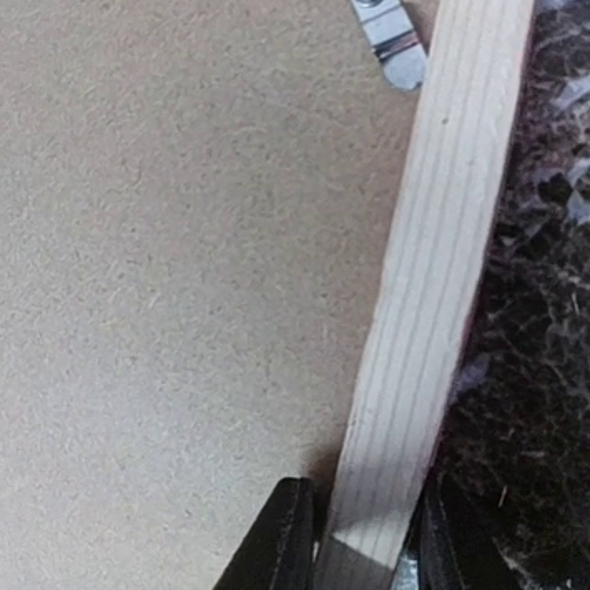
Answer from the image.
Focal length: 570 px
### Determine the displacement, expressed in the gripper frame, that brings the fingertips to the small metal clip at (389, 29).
0.004 m right, 0.074 m up, 0.044 m forward

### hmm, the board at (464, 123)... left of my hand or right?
right

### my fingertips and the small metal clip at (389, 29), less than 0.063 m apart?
no

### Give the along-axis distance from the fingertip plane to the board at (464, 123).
approx. 0.025 m

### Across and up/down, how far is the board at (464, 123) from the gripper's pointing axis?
0.015 m right, 0.061 m up

